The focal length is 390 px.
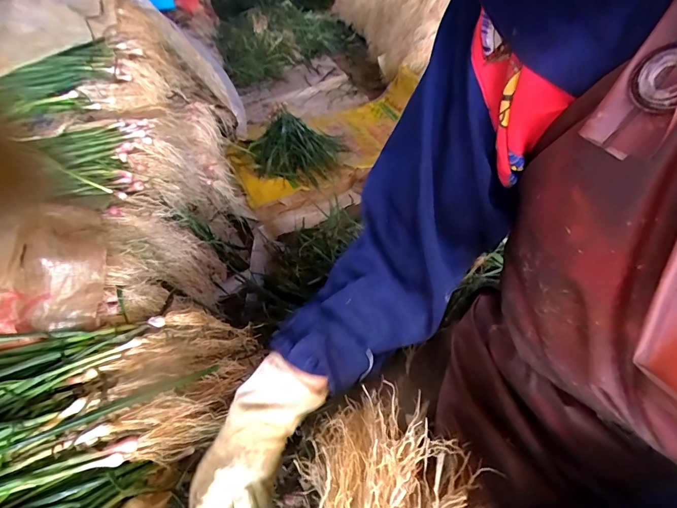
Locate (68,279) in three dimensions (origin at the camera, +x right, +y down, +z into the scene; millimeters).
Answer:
(-365, 34, 521)

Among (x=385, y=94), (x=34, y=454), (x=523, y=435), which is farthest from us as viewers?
(x=385, y=94)

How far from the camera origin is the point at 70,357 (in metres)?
0.463

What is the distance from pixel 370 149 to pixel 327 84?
95.9cm

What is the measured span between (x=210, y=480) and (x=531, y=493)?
0.264 meters

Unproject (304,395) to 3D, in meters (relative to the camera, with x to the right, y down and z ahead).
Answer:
(-0.032, 0.132, 0.358)

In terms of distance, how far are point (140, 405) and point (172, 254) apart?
0.308m

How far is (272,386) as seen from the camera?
1.161 feet

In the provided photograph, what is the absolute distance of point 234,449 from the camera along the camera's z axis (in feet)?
1.074

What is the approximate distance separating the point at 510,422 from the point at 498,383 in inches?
1.49

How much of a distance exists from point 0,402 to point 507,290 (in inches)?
21.22

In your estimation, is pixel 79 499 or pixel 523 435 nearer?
pixel 523 435

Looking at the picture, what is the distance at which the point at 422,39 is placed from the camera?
1651 millimetres

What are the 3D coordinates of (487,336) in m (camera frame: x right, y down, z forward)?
(0.162, 0.089, 0.418)

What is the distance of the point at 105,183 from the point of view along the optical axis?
69.3 centimetres

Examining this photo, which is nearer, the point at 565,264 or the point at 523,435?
the point at 565,264

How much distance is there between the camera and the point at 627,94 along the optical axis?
163 mm

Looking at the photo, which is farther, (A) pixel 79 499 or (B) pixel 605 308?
(A) pixel 79 499

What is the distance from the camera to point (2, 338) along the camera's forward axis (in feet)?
1.525

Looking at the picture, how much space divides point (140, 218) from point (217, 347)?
0.279 meters

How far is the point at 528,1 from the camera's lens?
7.24 inches

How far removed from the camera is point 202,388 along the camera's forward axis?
47.8cm

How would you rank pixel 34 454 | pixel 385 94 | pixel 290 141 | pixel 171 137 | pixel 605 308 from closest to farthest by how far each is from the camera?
pixel 605 308
pixel 34 454
pixel 171 137
pixel 290 141
pixel 385 94
